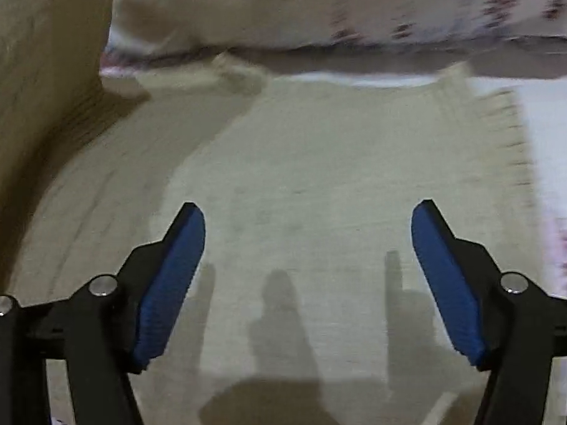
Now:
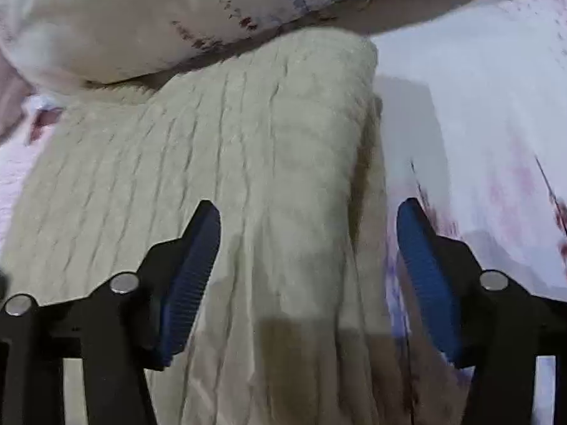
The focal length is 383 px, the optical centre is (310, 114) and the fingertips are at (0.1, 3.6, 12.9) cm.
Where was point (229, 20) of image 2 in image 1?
[390, 21]
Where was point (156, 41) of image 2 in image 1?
[305, 14]
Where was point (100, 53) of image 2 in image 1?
[234, 5]
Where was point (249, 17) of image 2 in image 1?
[408, 26]
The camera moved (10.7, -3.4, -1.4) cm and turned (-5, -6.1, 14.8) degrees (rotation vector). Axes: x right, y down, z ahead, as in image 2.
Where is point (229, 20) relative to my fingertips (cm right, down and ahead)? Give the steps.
Same point in image 1: (390, 21)
Lens distortion: small
With the camera's turn undone = (390, 21) rotated by (5, 6.1, -14.8) degrees = (403, -42)
Disparity in x = 403 - 229 = 174 px
Pixels from centre = 403 - 310 = 93 px
Depth = (focal length × move right - pixels from centre × move ahead) / disparity = (383 × 10.7 - 93 × (-1.4)) / 174 = (4098.1 - (-130.2)) / 174 = 4228.3 / 174 = 24.3 cm
Right of the camera ≈ -5.3 cm
Down from the camera ≈ -6.2 cm
From the fingertips = (right, down, depth) - fingertips = (-5.3, -6.2, 24.3) - (0.1, 3.6, 12.9) = (-5.4, -9.8, 11.4) cm
Between the fingers? no
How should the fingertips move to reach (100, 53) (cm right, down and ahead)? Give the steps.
Same point in image 1: (234, 5)
Lens distortion: too large to triangulate
Estimated depth ≈ 24.5 cm
Right of the camera ≈ -15.2 cm
Down from the camera ≈ -4.4 cm
From the fingertips = (right, down, depth) - fingertips = (-15.2, -4.4, 24.5) - (0.1, 3.6, 12.9) = (-15.3, -8.0, 11.6) cm
Between the fingers? no
